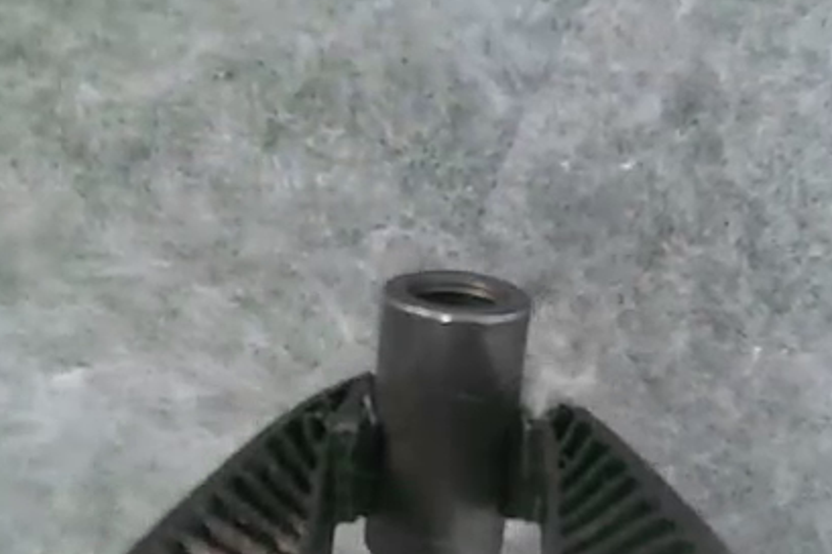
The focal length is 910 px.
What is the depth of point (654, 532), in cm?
9.9
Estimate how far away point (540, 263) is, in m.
0.145
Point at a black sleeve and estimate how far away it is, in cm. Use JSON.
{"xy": [452, 379], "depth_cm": 11.6}
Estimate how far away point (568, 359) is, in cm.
14.5
